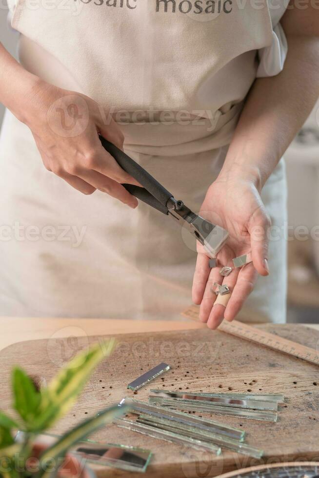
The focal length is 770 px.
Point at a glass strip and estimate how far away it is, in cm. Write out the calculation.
Pixel: (103, 452)
Endpoints: (16, 435), (149, 462)
Size in pixels = √((149 − 16)² + (462 − 435)²) = 136 px
Physical size ≈ 12.5 cm
Depth = focal length × physical size ÷ size in pixels = 770 × 12.5 ÷ 136 = 70.8 cm
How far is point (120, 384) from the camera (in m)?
0.826
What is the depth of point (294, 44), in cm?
103.0
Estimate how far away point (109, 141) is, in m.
0.880
